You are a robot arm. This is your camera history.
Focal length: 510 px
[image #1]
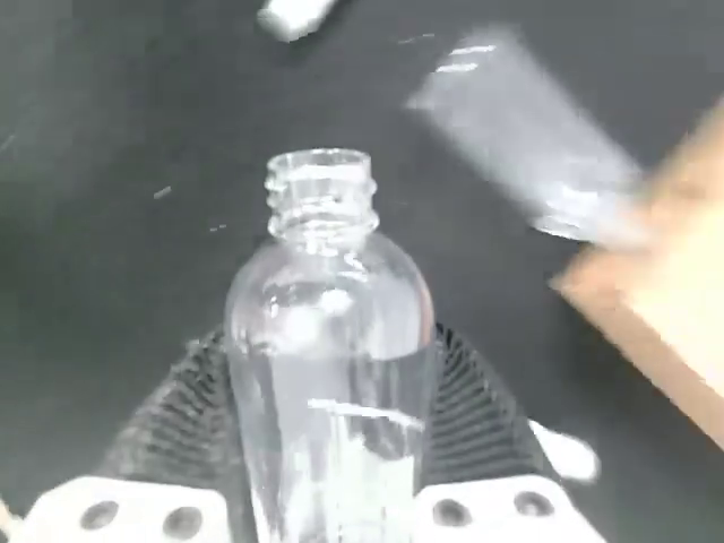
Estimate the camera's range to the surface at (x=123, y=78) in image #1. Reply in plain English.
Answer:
From the lens, the surface at (x=123, y=78) in image #1 is about 0.203 metres away.
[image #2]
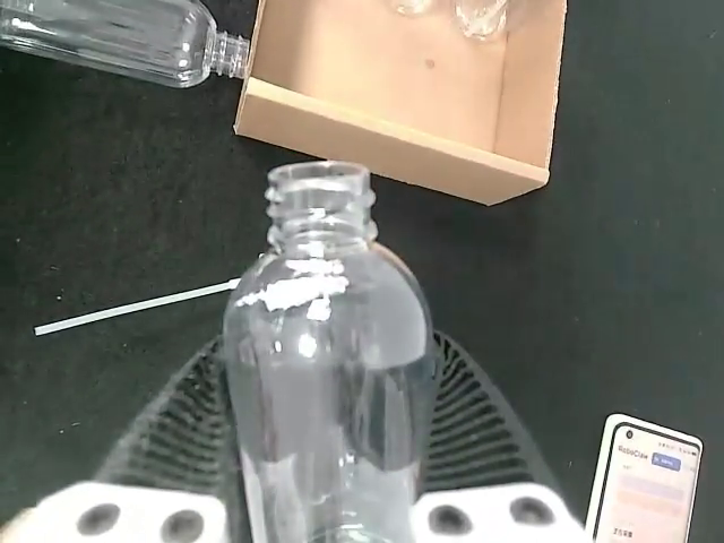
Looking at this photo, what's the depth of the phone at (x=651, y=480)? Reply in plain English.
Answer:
In this image, the depth of the phone at (x=651, y=480) is roughly 0.312 metres.
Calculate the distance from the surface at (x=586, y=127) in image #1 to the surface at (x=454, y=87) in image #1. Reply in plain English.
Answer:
The distance separating the surface at (x=586, y=127) in image #1 and the surface at (x=454, y=87) in image #1 is roughly 0.064 metres.
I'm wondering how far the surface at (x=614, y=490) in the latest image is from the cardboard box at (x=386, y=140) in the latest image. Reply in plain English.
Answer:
The estimated distance from the surface at (x=614, y=490) in the latest image to the cardboard box at (x=386, y=140) in the latest image is 0.244 metres.
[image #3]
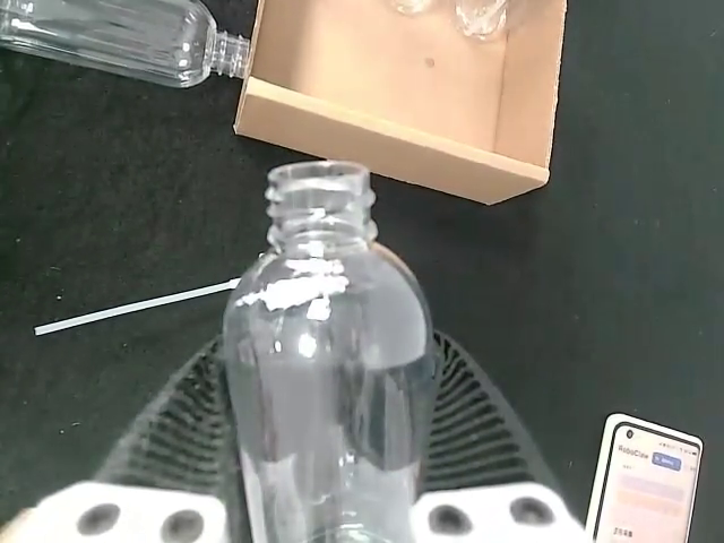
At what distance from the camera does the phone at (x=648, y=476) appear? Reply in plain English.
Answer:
The picture puts the phone at (x=648, y=476) at a depth of 0.311 metres.
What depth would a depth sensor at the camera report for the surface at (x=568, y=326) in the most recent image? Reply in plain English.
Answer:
The surface at (x=568, y=326) in the most recent image is at a depth of 0.304 metres.
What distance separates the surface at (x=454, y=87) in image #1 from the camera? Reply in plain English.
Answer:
The surface at (x=454, y=87) in image #1 lies at roughly 0.219 metres from the camera.
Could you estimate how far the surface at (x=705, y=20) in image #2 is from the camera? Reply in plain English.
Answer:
The z-distance from the camera to the surface at (x=705, y=20) in image #2 is 0.363 metres.
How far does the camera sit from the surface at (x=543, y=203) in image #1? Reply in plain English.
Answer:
Seen from the camera, the surface at (x=543, y=203) in image #1 lies at a depth of 0.229 metres.
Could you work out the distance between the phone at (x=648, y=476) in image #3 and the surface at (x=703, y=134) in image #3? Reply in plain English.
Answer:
Going straight from the phone at (x=648, y=476) in image #3 to the surface at (x=703, y=134) in image #3 covers 0.231 metres.
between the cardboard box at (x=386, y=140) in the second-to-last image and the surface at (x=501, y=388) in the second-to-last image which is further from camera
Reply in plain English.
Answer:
Measured from the camera, the farther of the cardboard box at (x=386, y=140) in the second-to-last image and the surface at (x=501, y=388) in the second-to-last image is the surface at (x=501, y=388) in the second-to-last image.
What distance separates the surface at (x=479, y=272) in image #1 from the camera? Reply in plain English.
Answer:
The distance between the lens and the surface at (x=479, y=272) in image #1 is 0.232 metres.
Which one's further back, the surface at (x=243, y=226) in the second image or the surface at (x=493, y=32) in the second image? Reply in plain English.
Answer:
Between the surface at (x=243, y=226) in the second image and the surface at (x=493, y=32) in the second image, the greater distance from the camera belongs to the surface at (x=493, y=32) in the second image.
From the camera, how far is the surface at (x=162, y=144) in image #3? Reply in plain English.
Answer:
Seen from the camera, the surface at (x=162, y=144) in image #3 lies at a depth of 0.242 metres.
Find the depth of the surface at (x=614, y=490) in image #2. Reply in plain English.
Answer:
Along the camera's viewing axis, the surface at (x=614, y=490) in image #2 is 0.303 metres out.
